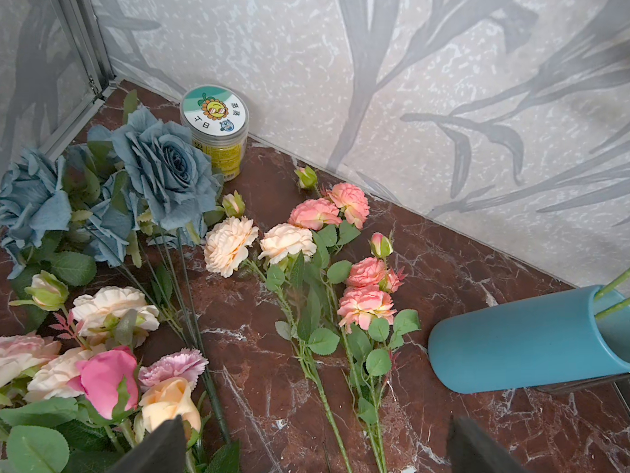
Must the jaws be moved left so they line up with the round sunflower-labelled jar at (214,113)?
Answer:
yes
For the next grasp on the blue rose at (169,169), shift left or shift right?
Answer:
Left, as far as I can tell.
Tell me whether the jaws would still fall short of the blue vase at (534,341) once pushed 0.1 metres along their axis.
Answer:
yes
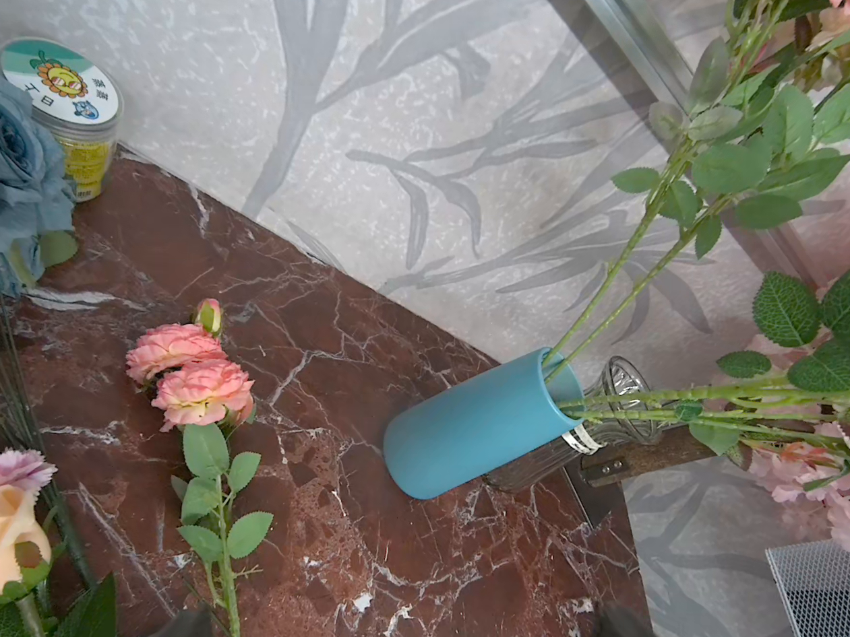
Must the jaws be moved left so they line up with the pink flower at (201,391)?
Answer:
yes
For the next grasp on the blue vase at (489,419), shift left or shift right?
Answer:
Right, as far as I can tell.
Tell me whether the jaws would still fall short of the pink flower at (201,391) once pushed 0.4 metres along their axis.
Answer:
no
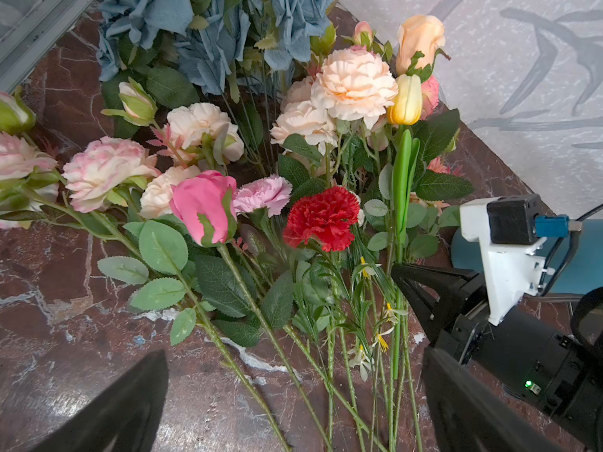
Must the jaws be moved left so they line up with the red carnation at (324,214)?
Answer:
no
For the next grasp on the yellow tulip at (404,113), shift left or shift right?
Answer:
Right, as far as I can tell.
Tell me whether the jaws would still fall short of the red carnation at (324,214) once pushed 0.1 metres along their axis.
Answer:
yes
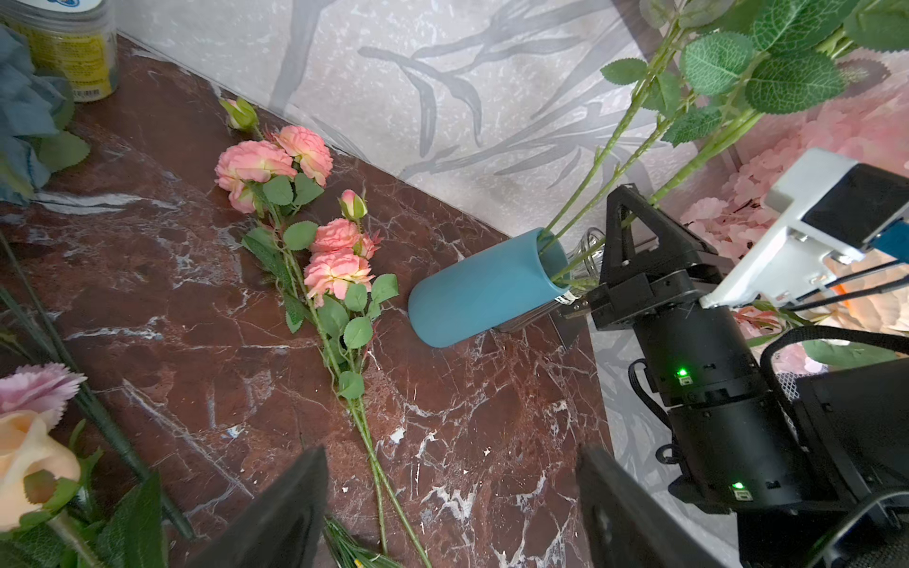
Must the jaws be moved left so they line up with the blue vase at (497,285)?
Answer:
no
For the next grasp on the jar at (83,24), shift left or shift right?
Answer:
Left, as far as I can tell.
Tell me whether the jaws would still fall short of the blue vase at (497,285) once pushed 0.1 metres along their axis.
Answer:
yes
